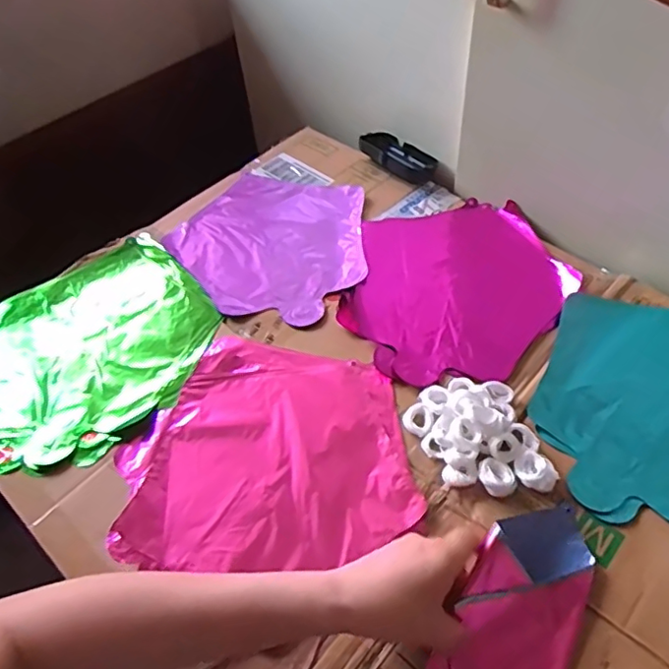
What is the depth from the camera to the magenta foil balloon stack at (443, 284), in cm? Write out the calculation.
Edge pixels: (345, 292), (574, 292)
Actual span across the line of sight ≈ 24.0 cm
Span in the image = 574 − 345 = 229 px
Focal length ≈ 590 px
Distance from the camera = focal length × actual span / span in the image = 590 × 24.0 / 229 = 61.8 cm
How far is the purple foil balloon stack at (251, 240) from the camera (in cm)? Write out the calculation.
Edge pixels: (161, 241), (362, 241)
Actual span across the line of sight ≈ 23.1 cm
Span in the image = 362 − 161 = 201 px
Distance from the camera = focal length × actual span / span in the image = 590 × 23.1 / 201 = 67.8 cm
